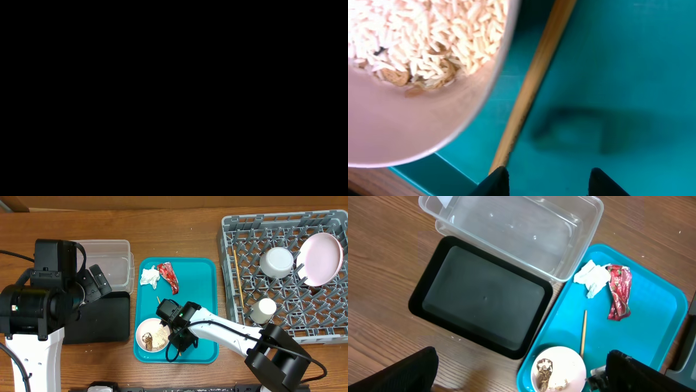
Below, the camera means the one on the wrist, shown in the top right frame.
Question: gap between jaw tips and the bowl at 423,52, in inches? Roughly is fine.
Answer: Around 3 inches to the bowl at 423,52.

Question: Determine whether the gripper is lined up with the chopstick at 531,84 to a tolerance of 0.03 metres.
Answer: no

